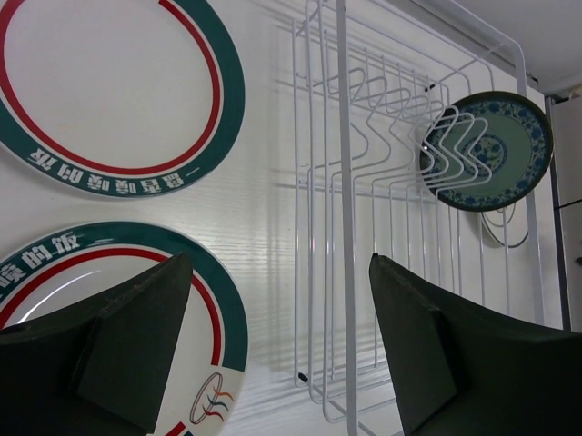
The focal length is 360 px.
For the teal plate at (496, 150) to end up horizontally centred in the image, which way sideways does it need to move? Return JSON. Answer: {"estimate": "left"}
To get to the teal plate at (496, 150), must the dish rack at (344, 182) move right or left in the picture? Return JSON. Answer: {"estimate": "right"}
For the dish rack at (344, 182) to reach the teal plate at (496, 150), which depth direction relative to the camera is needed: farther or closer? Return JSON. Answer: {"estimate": "farther"}
